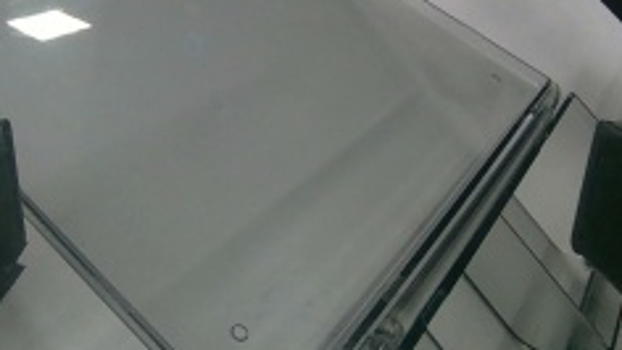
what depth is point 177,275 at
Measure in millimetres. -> Looks like 138 mm.
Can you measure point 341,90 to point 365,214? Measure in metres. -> About 0.051 m apart.
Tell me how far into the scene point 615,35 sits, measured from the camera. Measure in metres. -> About 0.452 m.
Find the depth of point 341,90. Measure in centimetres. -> That's 21.3 cm.
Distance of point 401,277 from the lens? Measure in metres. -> About 0.122 m from the camera.
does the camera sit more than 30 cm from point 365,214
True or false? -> false
